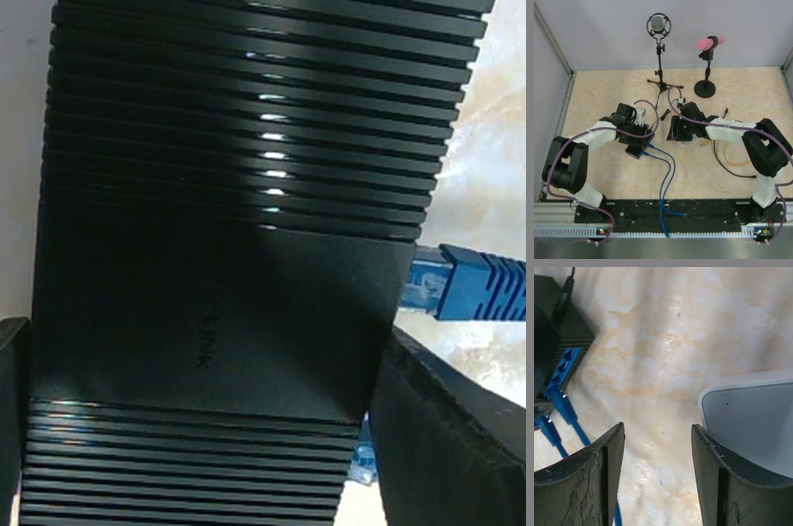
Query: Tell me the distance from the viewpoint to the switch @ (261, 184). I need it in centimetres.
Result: Around 11.7 cm
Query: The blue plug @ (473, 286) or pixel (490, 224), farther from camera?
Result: Pixel (490, 224)
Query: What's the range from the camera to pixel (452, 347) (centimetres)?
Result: Around 18.8 cm
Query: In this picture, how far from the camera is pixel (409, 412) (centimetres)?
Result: Around 12.2 cm
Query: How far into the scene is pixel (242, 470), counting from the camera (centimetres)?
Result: Around 14.1 cm
